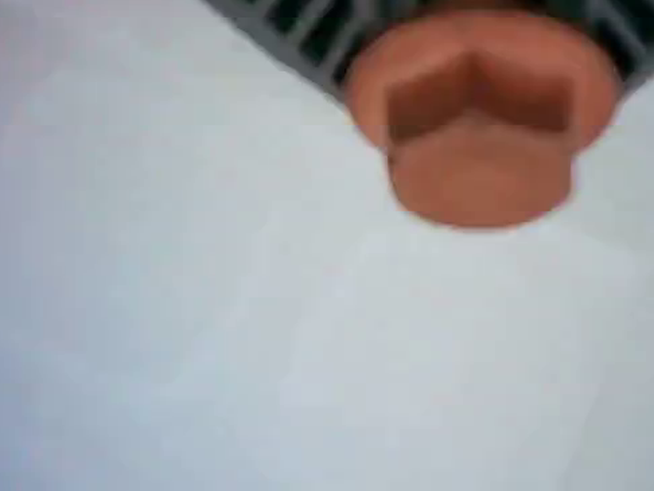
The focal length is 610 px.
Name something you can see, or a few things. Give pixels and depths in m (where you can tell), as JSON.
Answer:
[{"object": "copper bolt", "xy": [478, 120]}, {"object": "white sheet", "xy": [163, 336], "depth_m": 0.260}]

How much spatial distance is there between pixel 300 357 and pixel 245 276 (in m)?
0.042

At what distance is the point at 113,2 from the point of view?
0.248 m

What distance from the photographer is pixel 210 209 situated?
0.255 metres

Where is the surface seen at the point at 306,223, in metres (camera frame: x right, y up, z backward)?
(-0.009, 0.009, -0.256)

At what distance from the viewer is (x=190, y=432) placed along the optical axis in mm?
264

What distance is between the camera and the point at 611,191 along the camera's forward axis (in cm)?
25.4

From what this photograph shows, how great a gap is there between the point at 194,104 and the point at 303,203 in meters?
0.061

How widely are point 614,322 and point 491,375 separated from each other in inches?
2.16

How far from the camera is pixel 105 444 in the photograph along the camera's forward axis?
0.265 metres

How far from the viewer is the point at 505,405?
262 millimetres

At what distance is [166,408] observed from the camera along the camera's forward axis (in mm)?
263

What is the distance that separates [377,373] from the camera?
26.1 cm

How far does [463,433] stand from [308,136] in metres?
0.142

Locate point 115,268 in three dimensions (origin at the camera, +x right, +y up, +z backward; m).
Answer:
(-0.090, -0.010, -0.258)
